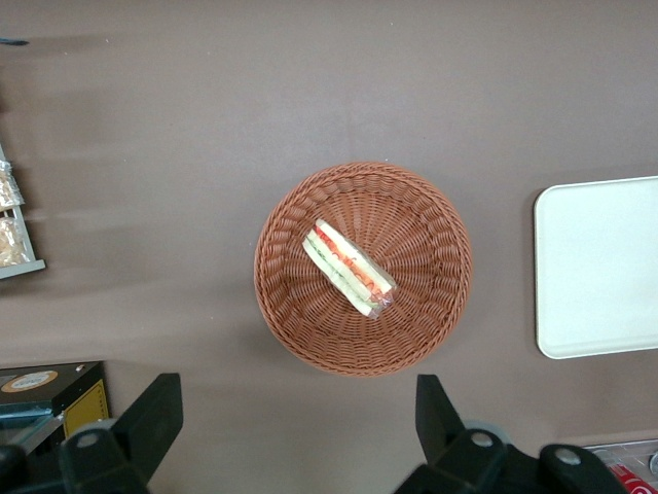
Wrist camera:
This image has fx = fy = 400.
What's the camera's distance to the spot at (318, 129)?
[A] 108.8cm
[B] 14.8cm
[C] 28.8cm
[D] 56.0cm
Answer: D
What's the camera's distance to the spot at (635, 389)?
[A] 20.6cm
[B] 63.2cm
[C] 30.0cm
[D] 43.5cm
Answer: B
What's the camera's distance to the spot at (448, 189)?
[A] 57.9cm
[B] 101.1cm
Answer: A
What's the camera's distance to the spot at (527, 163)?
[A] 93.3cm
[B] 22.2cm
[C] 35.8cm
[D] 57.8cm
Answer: D
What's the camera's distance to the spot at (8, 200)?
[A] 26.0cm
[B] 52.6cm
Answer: B
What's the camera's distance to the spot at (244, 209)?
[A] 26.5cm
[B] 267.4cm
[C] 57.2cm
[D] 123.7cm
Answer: C
